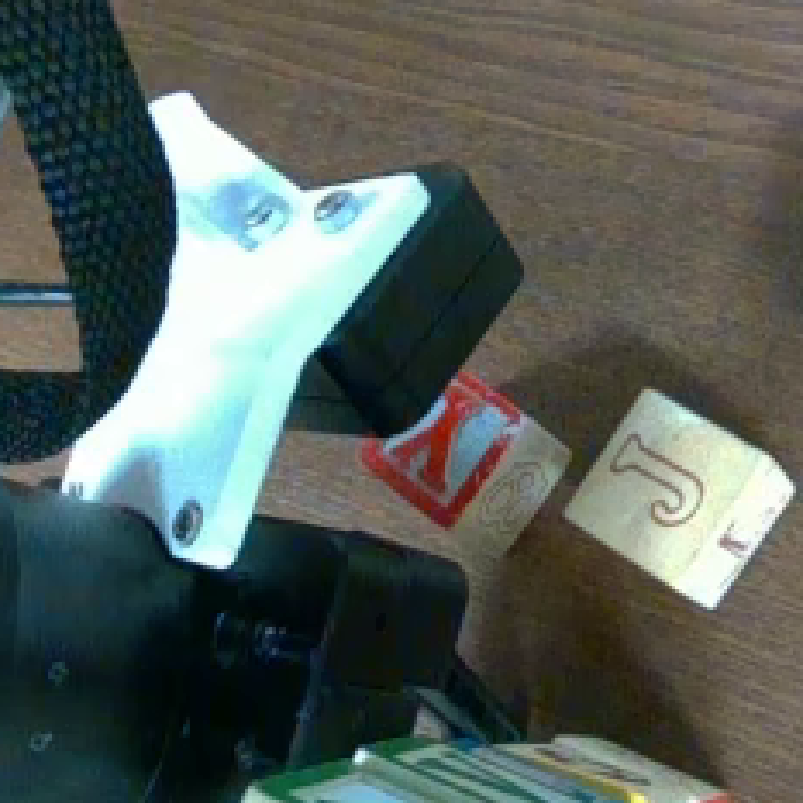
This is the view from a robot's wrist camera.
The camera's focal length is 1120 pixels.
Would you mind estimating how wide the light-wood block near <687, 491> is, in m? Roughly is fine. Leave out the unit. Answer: 0.04
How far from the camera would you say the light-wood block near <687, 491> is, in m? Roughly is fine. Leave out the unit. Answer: 0.21
